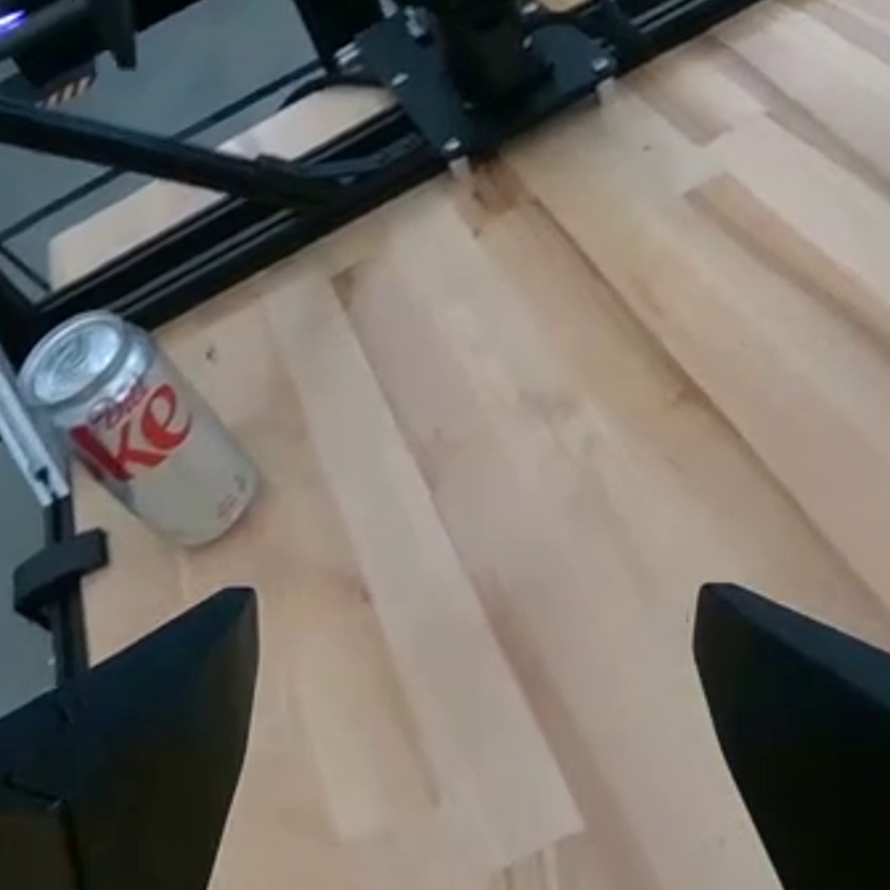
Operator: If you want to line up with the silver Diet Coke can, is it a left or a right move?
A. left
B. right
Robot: A. left
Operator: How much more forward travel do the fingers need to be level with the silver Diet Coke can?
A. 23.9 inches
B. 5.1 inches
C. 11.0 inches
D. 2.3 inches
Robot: C. 11.0 inches
